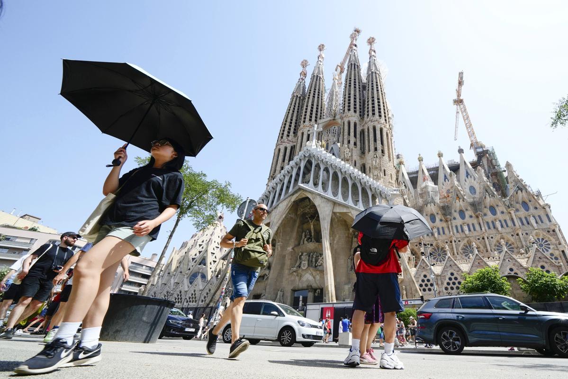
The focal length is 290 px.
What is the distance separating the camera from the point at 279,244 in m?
25.7

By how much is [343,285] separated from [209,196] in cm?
1243

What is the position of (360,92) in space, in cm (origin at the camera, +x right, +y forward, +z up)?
(1142, 4369, 1451)

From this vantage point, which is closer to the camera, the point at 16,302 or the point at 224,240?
the point at 224,240

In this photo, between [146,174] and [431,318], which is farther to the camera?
[431,318]

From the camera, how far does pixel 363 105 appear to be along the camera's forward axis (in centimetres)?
4228

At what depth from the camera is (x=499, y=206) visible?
34.6m

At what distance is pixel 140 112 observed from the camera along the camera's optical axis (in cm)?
280

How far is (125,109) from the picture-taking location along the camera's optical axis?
278 centimetres

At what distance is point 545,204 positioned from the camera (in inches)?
1266

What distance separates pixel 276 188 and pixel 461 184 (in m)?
31.6

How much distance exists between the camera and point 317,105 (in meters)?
44.8

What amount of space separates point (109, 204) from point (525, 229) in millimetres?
40730

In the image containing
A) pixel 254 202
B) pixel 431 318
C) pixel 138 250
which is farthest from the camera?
pixel 254 202

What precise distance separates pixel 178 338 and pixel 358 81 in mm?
42442

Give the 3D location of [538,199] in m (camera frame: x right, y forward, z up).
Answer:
(29.00, 33.25, -1.11)

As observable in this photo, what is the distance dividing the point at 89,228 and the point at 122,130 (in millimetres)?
1145

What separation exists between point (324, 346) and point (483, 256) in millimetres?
28552

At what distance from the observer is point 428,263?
2459cm

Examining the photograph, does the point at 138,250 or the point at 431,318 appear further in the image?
the point at 431,318

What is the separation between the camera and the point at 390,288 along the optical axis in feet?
10.7

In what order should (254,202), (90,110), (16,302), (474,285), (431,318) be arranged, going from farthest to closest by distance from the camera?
(474,285) → (254,202) → (431,318) → (16,302) → (90,110)

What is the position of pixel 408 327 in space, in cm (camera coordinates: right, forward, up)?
(691, 1625, -769)
